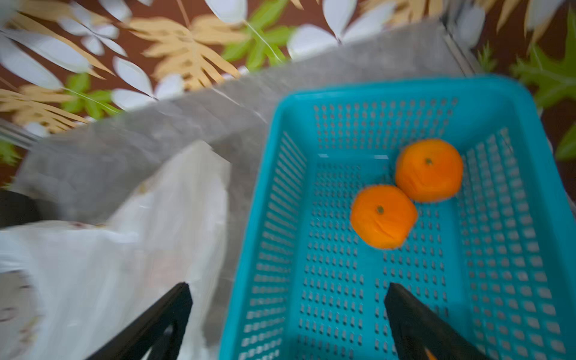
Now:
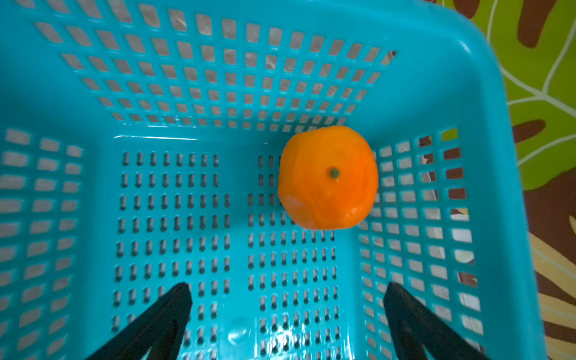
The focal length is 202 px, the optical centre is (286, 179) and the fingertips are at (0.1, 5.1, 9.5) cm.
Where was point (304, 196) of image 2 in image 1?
[410, 174]
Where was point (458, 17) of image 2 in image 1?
[490, 77]
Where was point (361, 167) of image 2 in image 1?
[448, 158]
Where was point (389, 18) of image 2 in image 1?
[443, 86]
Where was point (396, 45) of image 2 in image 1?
[456, 94]
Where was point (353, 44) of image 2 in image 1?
[431, 99]
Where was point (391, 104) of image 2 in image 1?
[468, 124]
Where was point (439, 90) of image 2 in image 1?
[492, 111]
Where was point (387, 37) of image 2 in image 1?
[449, 93]
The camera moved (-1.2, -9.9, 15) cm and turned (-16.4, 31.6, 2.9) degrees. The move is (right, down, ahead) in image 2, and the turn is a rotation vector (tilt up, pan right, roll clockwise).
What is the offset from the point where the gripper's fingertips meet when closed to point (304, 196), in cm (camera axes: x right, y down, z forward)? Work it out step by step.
Match in image 1: (410, 174)
Lens distortion: small
Without the rotation = (410, 174) rotated by (16.4, -31.6, -2.9) degrees = (286, 115)
Parallax in y = 115 − 196 = -81 px
Pixels from centre = 115 − 179 = -64 px
Depth = (focal length × move down − pixels from centre × move ahead) ÷ parallax = (202 × (-9.9) − (-64) × 15) ÷ (-81) = (-1999.8 − (-960)) ÷ (-81) = -1039.8 ÷ (-81) = 12.8 cm
Right of the camera = (x − centre x) × depth ÷ focal length = (304 − 286) × 12.8 ÷ 202 = 1.1 cm
Down from the camera = (y − centre y) × depth ÷ focal length = (196 − 179) × 12.8 ÷ 202 = 1.1 cm
Offset = (right, down, depth) − fingertips = (1.1, 1.1, 12.8) − (0.1, 5.1, 9.5) = (1.0, -4.0, 3.3) cm
Between the fingers? no
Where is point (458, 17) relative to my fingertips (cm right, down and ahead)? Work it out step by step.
Match in image 1: (490, 77)
Lens distortion: small
Without the rotation = (490, 77) rotated by (16.4, -31.6, -2.9) degrees = (346, 32)
Parallax in x = 346 − 458 = -112 px
Pixels from centre = 346 − 286 = 60 px
Depth = (focal length × move right − pixels from centre × move ahead) ÷ parallax = (202 × (-1.2) − 60 × 15) ÷ (-112) = (-242.4 − 900) ÷ (-112) = -1142.4 ÷ (-112) = 10.2 cm
Right of the camera ≈ 8.7 cm
Down from the camera ≈ -7.6 cm
Offset = (right, down, depth) − fingertips = (8.7, -7.6, 10.2) − (0.1, 5.1, 9.5) = (8.6, -12.7, 0.7) cm
Between the fingers? no
